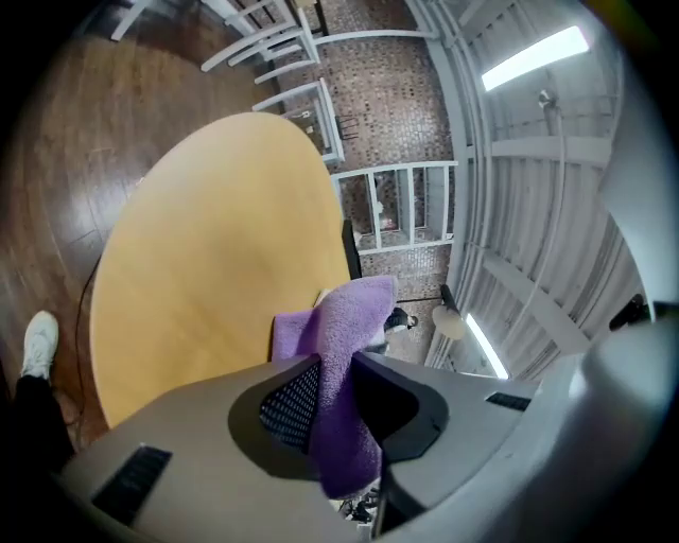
<question>Camera-to-spot at (386, 256) range?
Options: 5.4 ft | 3.3 ft | 13.9 ft | 8.6 ft</question>
<answer>8.6 ft</answer>
<question>What's the depth of the spot at (470, 256) in this frame?
Options: 7.0 ft | 13.3 ft</question>
<answer>7.0 ft</answer>
<question>how far between the spot at (404, 351) and the spot at (338, 261)
Options: 3.6 ft | 14.7 ft | 29.5 ft | 7.3 ft</question>
<answer>14.7 ft</answer>
<question>Tell me the distance from the viewpoint to the spot at (338, 261).
Options: 1.0 ft | 0.7 ft | 1.6 ft</question>
<answer>1.6 ft</answer>
